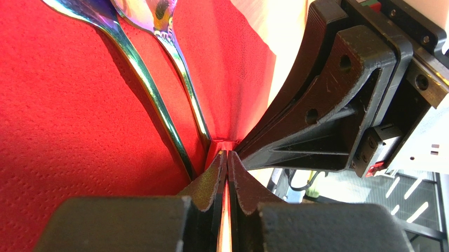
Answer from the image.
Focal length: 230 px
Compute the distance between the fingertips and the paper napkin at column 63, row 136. 95 mm.
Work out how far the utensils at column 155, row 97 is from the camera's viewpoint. 97 mm.
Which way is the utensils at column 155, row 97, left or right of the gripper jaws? Left.
